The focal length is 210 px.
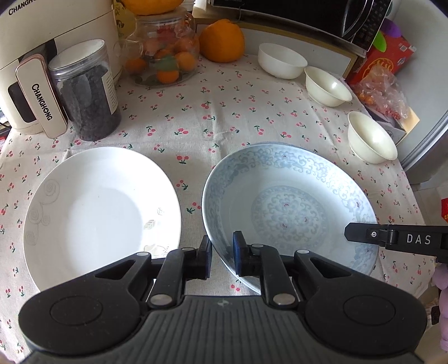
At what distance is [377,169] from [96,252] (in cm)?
42.9

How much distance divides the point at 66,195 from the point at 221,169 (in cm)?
17.2

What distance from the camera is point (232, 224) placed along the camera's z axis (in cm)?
17.9

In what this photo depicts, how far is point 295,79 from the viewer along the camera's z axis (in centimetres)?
38.8

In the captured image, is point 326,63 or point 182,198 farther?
point 326,63

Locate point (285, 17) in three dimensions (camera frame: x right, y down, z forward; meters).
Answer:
(0.138, -0.374, 0.318)

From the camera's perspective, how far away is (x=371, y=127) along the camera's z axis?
12.00 inches

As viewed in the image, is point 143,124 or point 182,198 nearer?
point 182,198

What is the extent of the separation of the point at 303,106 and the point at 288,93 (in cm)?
3.9

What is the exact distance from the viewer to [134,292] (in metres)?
0.065

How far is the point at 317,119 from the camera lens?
324 mm

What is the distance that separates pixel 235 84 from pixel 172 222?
0.274m

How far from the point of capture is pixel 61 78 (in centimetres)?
14.3

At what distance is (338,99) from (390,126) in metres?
0.479

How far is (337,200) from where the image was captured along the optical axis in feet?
0.669

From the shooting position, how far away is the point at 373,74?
52.2cm

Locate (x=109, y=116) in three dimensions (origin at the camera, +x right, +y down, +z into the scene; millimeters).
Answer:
(-142, -93, 223)

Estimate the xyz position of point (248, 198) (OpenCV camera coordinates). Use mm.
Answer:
(26, 8, 200)

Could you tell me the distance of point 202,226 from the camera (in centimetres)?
19.9

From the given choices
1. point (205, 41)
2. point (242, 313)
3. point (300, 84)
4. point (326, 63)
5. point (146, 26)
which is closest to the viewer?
point (242, 313)

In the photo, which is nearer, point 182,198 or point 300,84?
point 182,198

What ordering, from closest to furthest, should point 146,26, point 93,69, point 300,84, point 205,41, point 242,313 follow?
1. point 242,313
2. point 93,69
3. point 146,26
4. point 205,41
5. point 300,84

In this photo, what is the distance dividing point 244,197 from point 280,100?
228 mm
